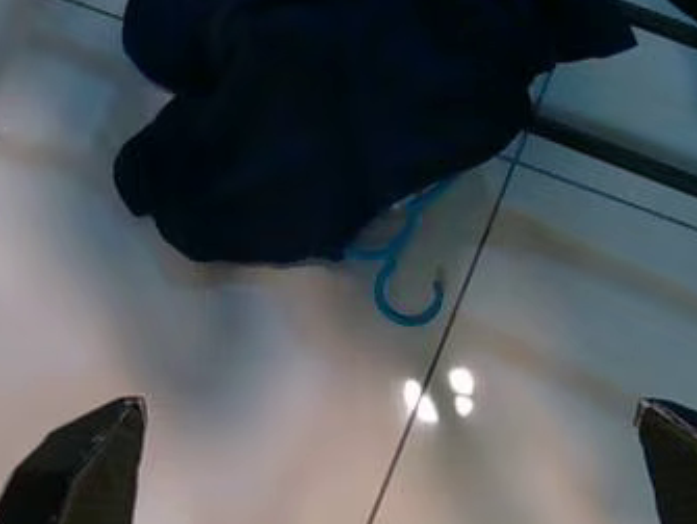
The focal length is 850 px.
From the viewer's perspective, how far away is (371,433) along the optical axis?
68.8 centimetres

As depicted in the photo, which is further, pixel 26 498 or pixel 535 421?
pixel 535 421

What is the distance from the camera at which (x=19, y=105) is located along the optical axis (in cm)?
80.6

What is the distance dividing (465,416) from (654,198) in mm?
260

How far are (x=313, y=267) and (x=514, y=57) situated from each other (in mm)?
241

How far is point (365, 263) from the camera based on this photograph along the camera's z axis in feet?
2.415

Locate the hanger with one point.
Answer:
(410, 319)

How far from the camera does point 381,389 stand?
27.60 inches

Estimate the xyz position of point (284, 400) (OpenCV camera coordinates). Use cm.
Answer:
(-5.4, 11.6, 69.7)

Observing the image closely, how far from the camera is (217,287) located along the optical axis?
73.2 cm

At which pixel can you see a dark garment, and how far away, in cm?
(344,38), 65.9 cm

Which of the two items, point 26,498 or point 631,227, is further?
point 631,227

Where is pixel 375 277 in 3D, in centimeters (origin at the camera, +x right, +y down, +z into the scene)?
(2.3, 1.4, 73.1)

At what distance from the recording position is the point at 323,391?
2.296 ft

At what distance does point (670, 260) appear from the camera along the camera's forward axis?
0.738 metres

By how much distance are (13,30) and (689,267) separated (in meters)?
0.676

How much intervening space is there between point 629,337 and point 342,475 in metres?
0.269

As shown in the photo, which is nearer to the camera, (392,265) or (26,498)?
(26,498)

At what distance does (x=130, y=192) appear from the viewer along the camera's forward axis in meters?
0.749
